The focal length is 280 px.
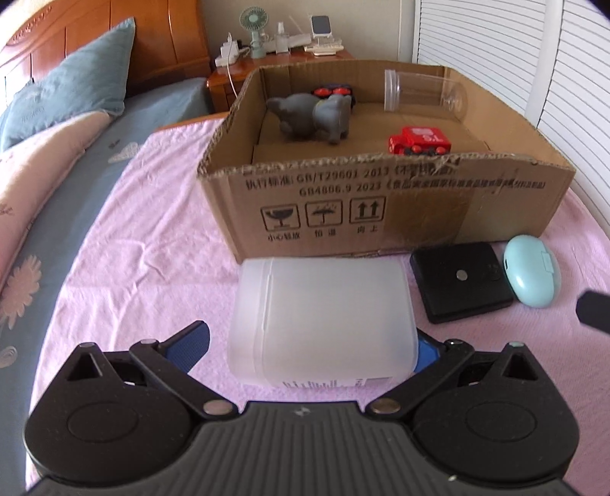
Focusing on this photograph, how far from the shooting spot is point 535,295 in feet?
0.449

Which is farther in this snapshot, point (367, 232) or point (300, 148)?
point (300, 148)

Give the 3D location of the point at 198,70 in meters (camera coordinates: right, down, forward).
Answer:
(-0.361, -0.655, 0.801)

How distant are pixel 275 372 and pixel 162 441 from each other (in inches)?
2.74

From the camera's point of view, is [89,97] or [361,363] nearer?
[361,363]

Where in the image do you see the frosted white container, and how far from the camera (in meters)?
(322, 320), 0.118 meters

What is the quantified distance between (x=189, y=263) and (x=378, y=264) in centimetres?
13.4

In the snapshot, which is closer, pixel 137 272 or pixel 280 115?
pixel 137 272

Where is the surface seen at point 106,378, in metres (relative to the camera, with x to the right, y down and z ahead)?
(-0.055, 0.035, 0.061)

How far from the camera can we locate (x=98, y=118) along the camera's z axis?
58.9cm

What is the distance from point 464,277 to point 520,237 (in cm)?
6.5

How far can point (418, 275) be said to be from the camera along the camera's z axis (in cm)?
16.7

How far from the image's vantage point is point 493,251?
17.0cm

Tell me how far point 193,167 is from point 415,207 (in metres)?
0.229

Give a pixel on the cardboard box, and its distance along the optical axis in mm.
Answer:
(381, 206), 149 mm

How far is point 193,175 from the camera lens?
0.266 metres

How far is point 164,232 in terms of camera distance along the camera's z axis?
217 mm

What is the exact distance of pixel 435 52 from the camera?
771mm

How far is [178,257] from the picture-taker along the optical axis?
0.659 feet
